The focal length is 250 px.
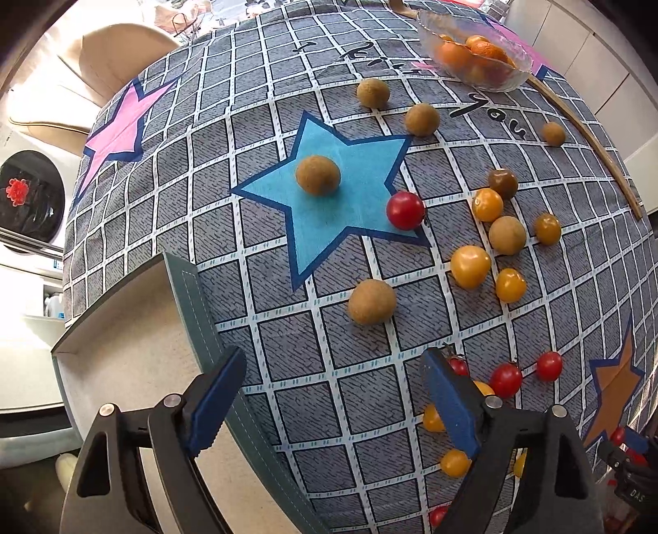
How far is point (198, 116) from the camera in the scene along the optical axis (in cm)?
18.7

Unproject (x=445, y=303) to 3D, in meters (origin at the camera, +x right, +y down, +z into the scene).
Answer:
(0.068, 0.014, 0.141)

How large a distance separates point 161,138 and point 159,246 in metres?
0.129

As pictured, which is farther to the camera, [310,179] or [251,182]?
[251,182]

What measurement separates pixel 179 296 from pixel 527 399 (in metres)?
0.234

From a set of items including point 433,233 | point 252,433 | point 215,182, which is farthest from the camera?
point 215,182

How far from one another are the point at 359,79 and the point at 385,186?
0.114 metres

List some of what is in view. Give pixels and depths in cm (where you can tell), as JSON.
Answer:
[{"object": "blue star", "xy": [343, 213], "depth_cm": 15.6}, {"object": "grey checked tablecloth", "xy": [288, 288], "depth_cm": 15.2}, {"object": "glass bowl", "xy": [477, 49]}, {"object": "wooden stick", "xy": [595, 144]}]

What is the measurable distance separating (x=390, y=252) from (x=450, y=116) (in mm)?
136

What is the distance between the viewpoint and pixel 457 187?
0.152m

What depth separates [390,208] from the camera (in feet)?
0.458

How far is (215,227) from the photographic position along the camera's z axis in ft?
0.536

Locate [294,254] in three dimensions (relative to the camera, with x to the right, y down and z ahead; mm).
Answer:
(-23, -15, 155)

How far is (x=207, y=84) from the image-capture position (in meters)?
0.198

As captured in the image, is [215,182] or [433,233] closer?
[433,233]

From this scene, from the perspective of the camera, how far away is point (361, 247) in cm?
15.1

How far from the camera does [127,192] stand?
0.573 ft

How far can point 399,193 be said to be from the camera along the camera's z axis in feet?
0.450
